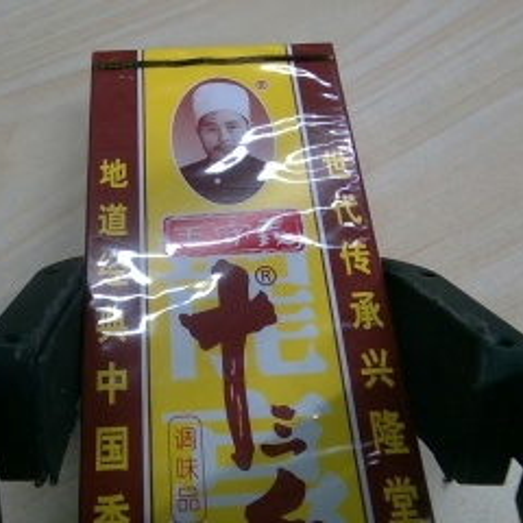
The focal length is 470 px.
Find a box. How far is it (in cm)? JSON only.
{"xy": [247, 428], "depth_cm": 7.5}
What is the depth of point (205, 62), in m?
0.10
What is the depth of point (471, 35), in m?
0.15
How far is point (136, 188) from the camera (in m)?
0.09
